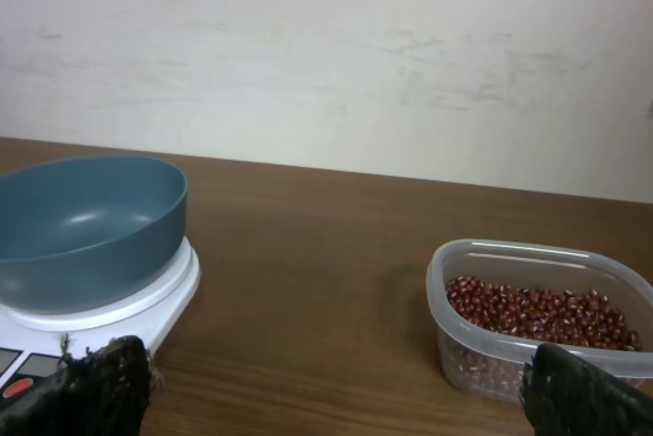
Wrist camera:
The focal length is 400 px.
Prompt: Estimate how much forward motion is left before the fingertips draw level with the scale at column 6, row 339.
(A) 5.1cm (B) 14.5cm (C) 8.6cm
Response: (B) 14.5cm

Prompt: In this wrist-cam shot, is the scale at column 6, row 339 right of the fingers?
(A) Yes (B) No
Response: (B) No

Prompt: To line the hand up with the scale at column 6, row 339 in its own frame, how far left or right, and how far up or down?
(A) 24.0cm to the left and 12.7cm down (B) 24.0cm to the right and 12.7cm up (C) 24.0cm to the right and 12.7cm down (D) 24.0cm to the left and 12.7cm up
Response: (A) 24.0cm to the left and 12.7cm down

